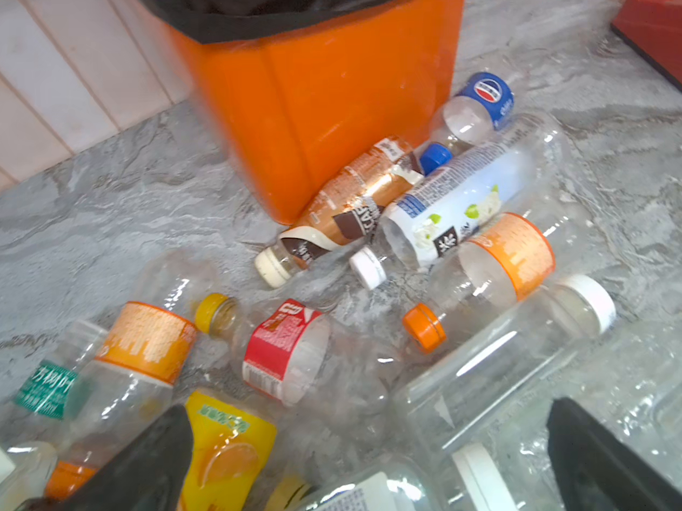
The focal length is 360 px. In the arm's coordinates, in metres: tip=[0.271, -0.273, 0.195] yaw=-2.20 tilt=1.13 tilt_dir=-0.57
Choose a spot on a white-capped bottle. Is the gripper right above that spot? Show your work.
White-capped bottle: pixel (354, 503)
Going straight down, the gripper lands at: (392, 470)
Gap right in the image ≈ -0.020 m
Gap up in the image ≈ -0.012 m
Image right, in the arm's axes = (cos(yaw), sin(yaw)) = (cos(-2.20), sin(-2.20)) = (-0.589, -0.808)
Image up, in the arm's axes = (-sin(yaw), cos(yaw)) = (0.808, -0.589)
Move = gap right × image right + gap up × image up = -0.020 × (-0.589, -0.808) + (-0.012) × (0.808, -0.589) = (0.002, 0.023) m
Target = tip + move = (0.271, -0.273) + (0.002, 0.023) = (0.273, -0.250) m
Distance to move = √(0.002² + 0.023²) = 0.023 m
Lined up (within 0.02 m)? 0.023 ≥ 0.02, so no
